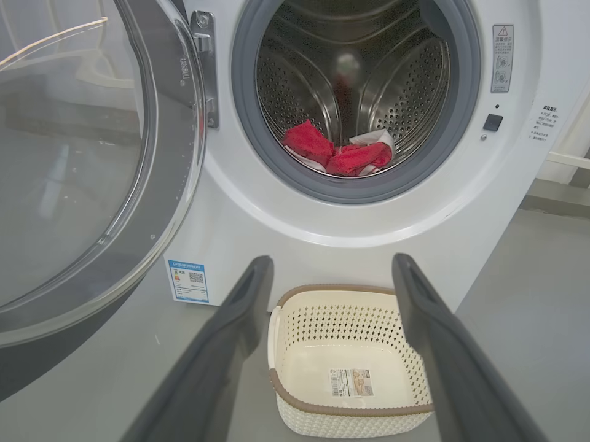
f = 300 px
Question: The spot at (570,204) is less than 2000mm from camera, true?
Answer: Yes.

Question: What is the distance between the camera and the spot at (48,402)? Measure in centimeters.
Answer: About 52.9cm.

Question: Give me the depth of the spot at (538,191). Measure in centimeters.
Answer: About 120.9cm.

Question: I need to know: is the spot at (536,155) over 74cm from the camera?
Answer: No.

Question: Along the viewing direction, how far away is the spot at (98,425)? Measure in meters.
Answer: About 0.505m.

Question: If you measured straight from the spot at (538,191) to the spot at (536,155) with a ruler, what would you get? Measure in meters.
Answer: About 1.092m.

